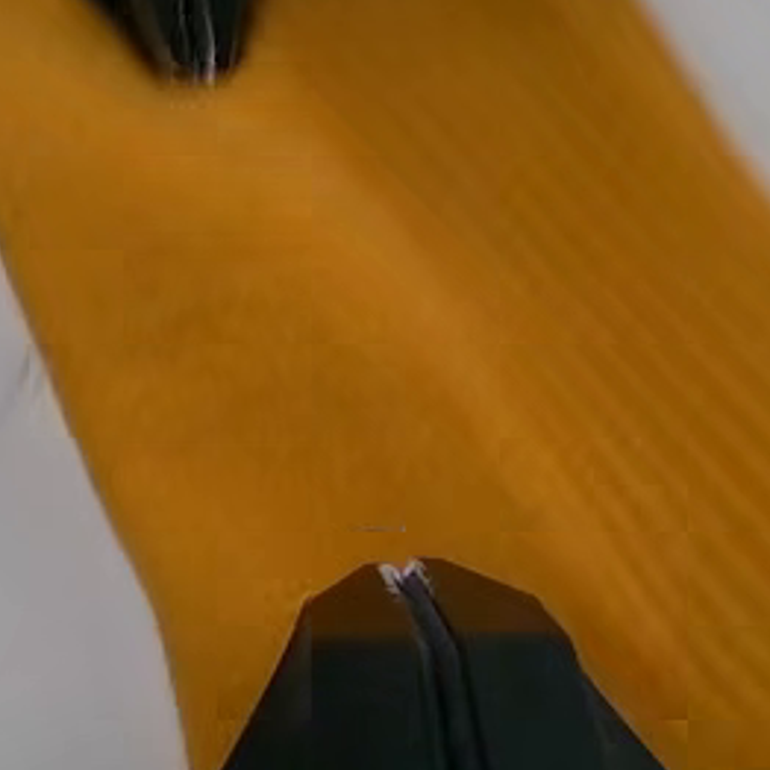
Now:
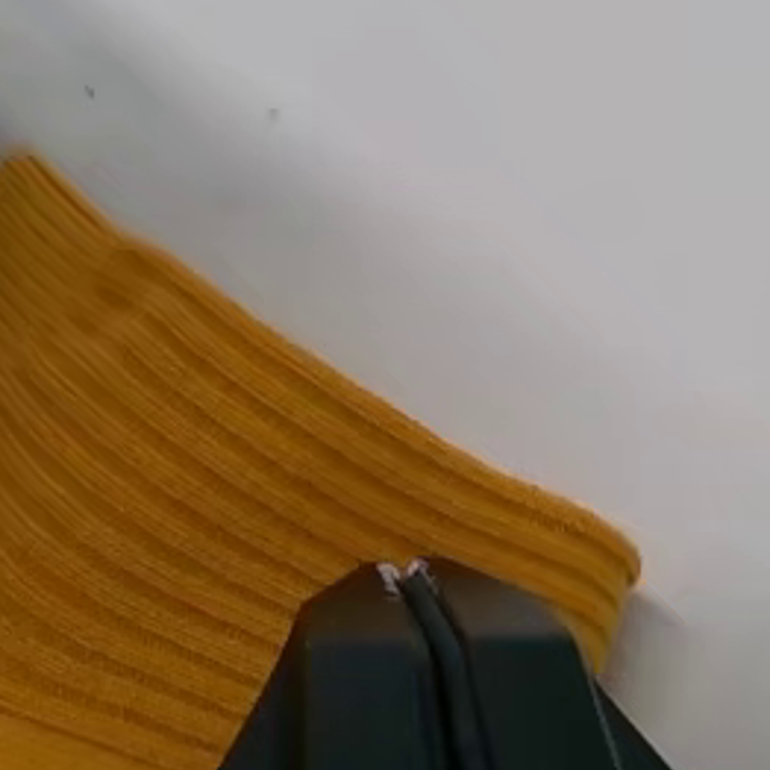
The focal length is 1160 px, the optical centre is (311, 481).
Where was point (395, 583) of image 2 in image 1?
on the gripper
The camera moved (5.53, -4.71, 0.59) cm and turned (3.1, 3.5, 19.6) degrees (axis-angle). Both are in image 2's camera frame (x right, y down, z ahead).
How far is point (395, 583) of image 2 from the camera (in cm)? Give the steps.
Same point in image 1: it moves with the camera, so can't triangulate
Estimated depth ≈ 8.8 cm
